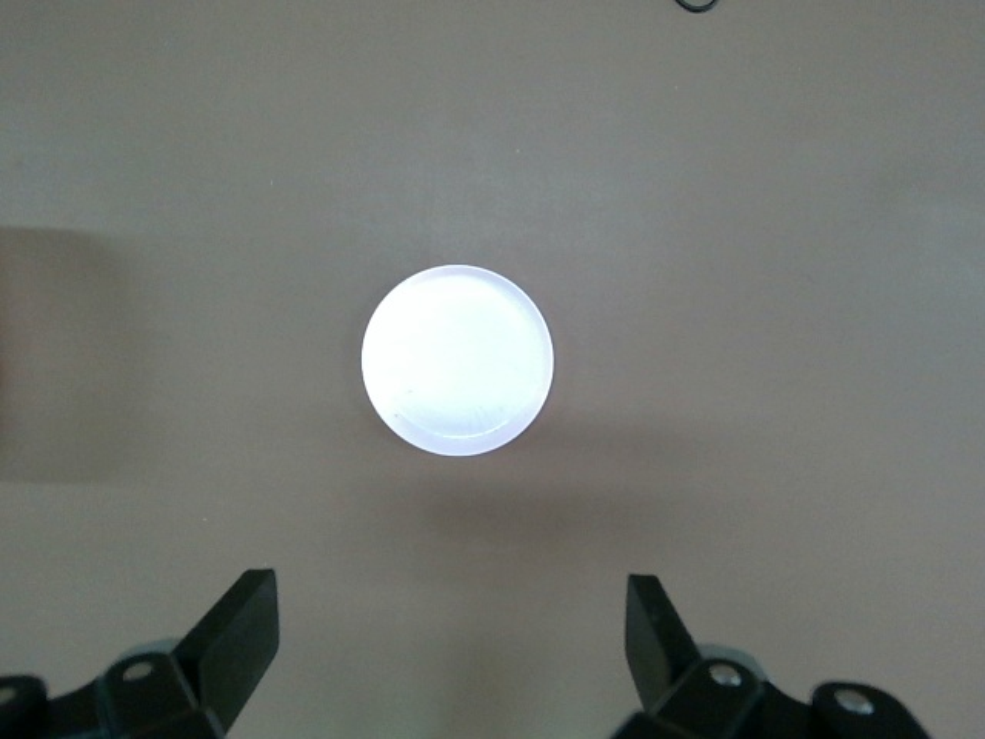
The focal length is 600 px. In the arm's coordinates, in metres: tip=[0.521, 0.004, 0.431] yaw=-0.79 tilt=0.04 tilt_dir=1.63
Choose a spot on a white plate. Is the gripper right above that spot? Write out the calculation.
White plate: pixel (456, 345)
Going straight down, the gripper lands at: (494, 393)
Error right in the image: about -0.037 m
Error up in the image: about 0.048 m
Image right, in the arm's axes = (cos(yaw), sin(yaw)) = (cos(-0.79), sin(-0.79)) = (0.704, -0.710)
Image up, in the arm's axes = (-sin(yaw), cos(yaw)) = (0.710, 0.704)
Move = error right * image right + error up * image up = -0.037 * (0.704, -0.710) + 0.048 * (0.710, 0.704) = (0.008, 0.060) m
Goal = tip + move = (0.521, 0.004) + (0.008, 0.060) = (0.529, 0.064) m
Length of the move = sqrt(0.008^2 + 0.060^2) = 0.061 m
Lined up (within 0.02 m)? 0.061 >= 0.02, so no
